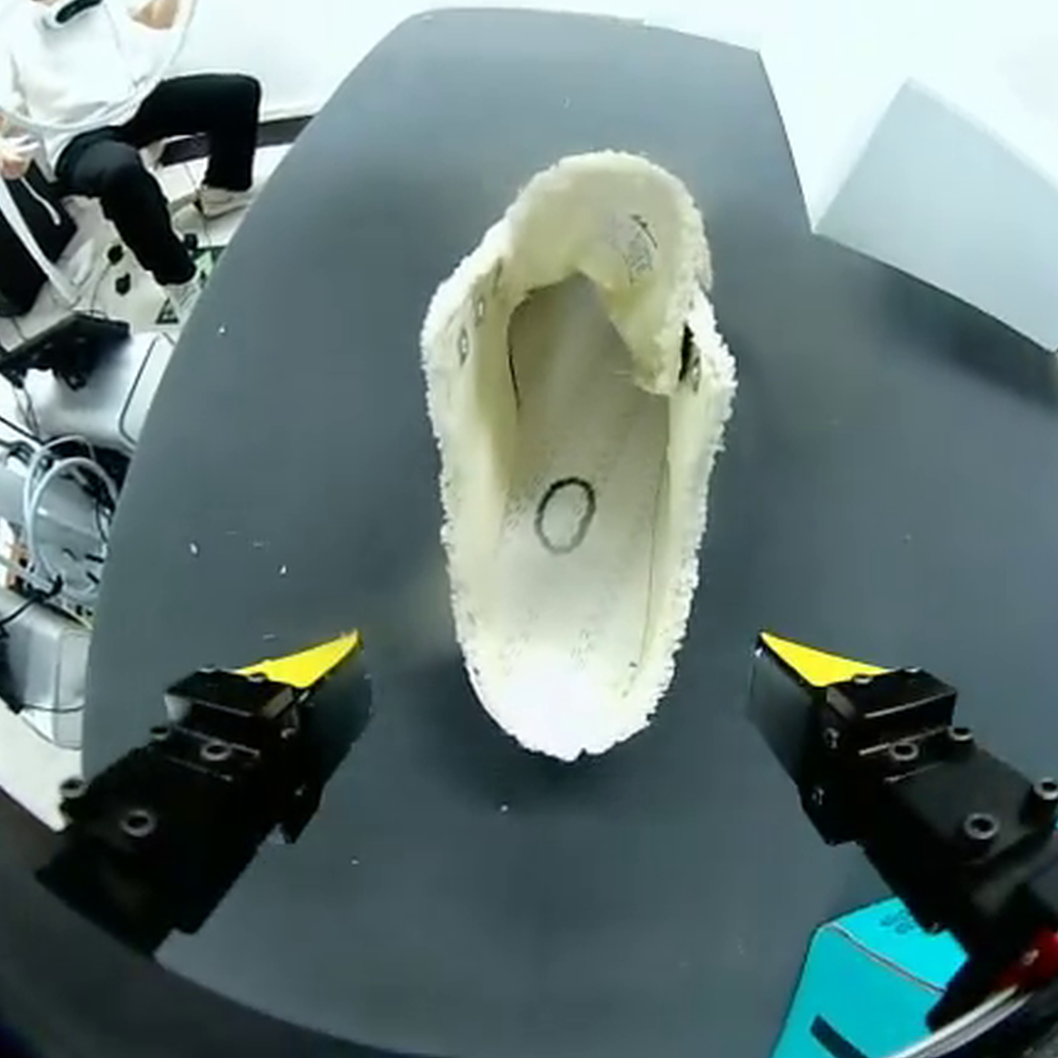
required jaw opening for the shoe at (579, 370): 3 in.
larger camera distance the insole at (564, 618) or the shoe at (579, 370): The shoe.
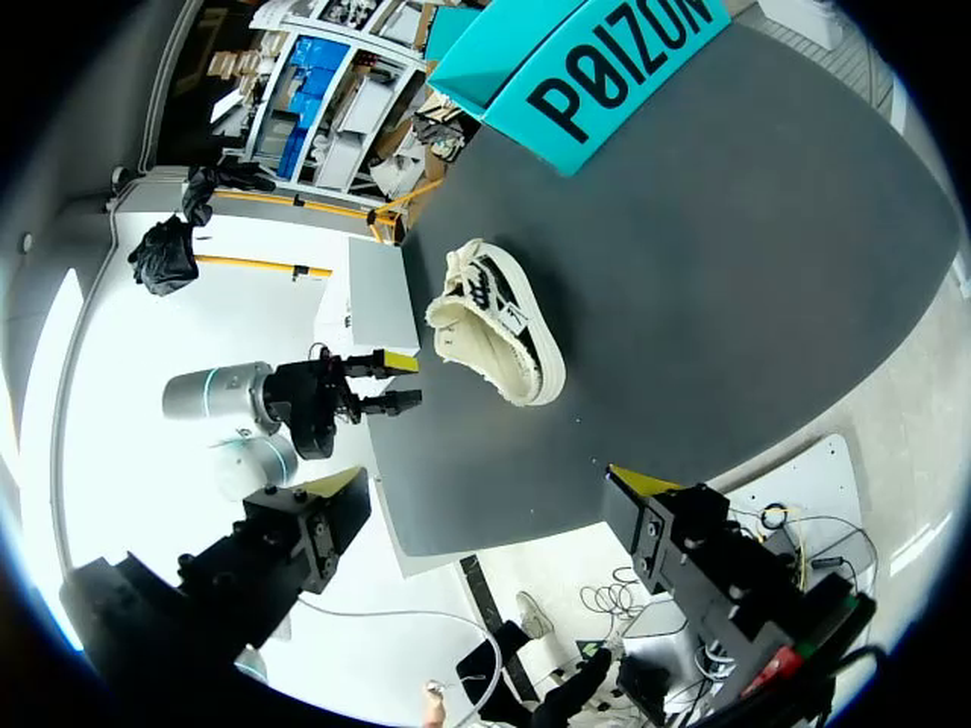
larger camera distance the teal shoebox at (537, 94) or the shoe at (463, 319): The shoe.
